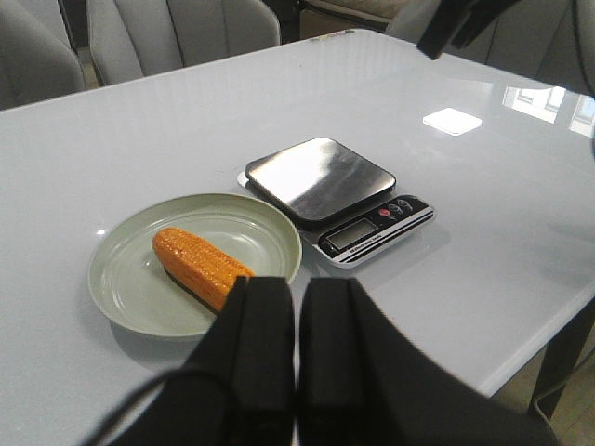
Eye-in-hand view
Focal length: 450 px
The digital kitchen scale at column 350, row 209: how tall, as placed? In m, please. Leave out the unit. 0.040
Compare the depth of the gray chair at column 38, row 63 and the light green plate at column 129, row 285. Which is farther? gray chair
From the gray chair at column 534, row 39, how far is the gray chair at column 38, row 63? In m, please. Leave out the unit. 1.098
